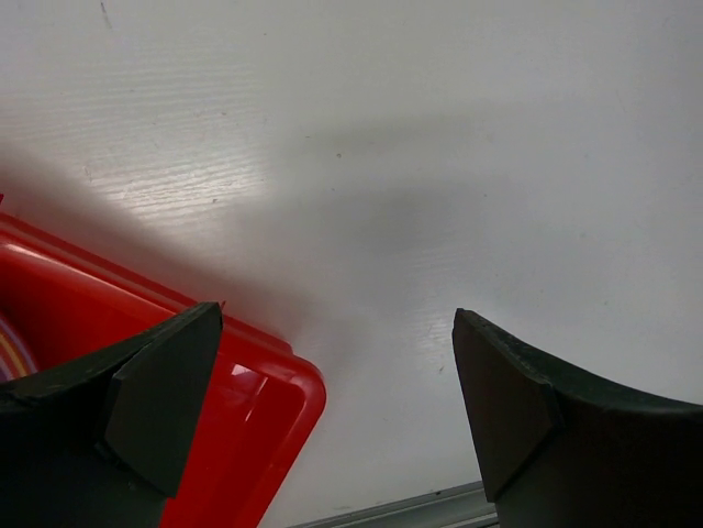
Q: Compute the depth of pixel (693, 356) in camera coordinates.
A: 14.6 inches
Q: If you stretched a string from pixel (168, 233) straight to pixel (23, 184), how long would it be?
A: 3.5 inches
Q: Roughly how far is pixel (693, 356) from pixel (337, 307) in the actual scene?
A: 12.5 inches
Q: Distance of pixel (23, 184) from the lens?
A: 10.3 inches
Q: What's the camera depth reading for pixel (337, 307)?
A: 12.2 inches
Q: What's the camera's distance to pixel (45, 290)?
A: 10.7 inches
